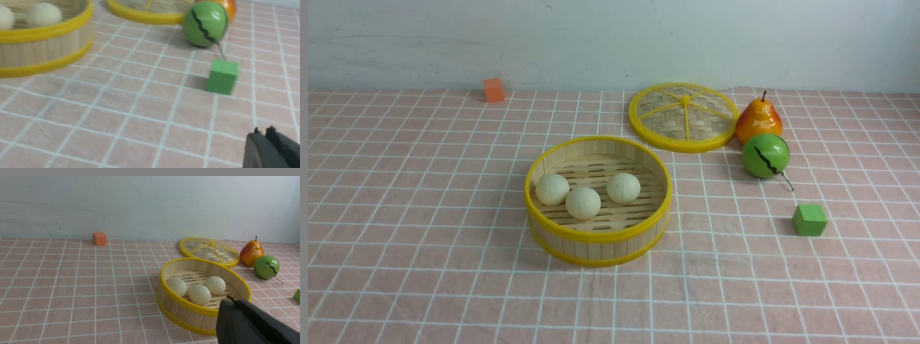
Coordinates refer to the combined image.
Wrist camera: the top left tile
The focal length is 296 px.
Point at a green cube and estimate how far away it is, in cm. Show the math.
Pixel: (222, 76)
Edges: (218, 93), (226, 60)
Size in pixels = √((226 - 218)² + (93 - 60)²) = 34 px
Real size ≈ 4.5 cm
Depth = focal length × real size / size in pixels = 296 × 4.5 / 34 = 39.2 cm
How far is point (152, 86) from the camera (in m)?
0.402
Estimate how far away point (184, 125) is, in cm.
34.1
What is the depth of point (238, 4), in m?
0.692
